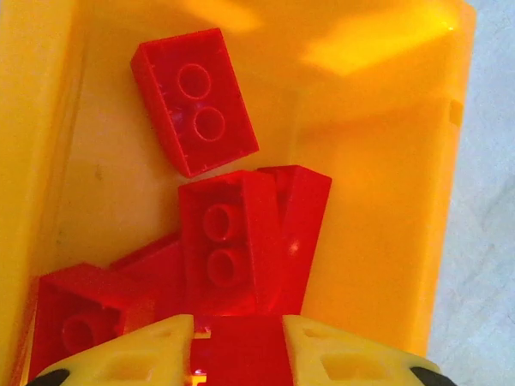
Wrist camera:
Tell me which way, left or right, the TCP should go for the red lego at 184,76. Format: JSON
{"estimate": "left"}
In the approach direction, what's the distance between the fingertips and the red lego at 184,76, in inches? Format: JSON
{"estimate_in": 2.5}
